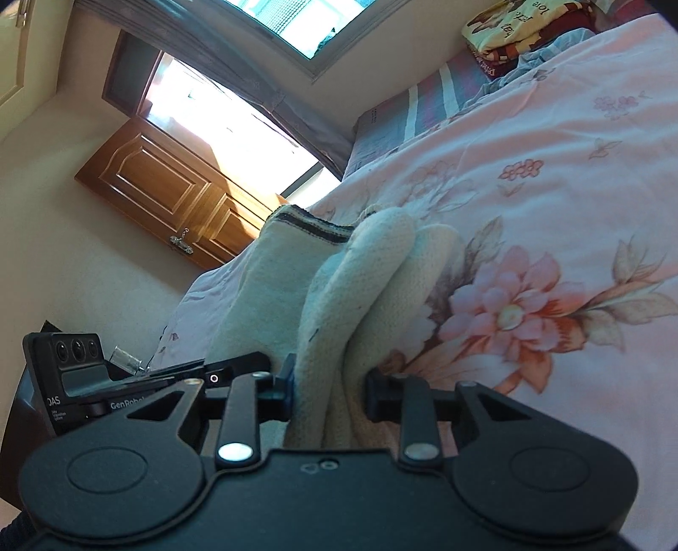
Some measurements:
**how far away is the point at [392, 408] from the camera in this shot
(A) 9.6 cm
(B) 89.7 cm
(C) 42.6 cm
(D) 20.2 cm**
A

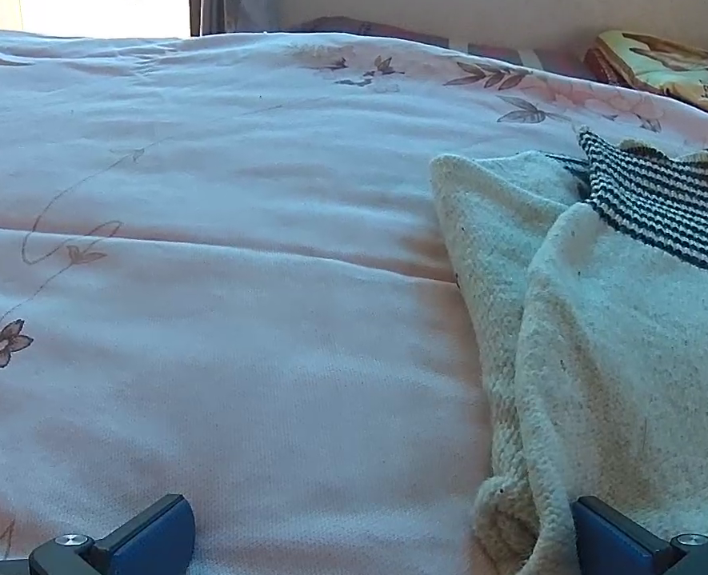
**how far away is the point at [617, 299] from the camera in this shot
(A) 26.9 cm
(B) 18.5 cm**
B

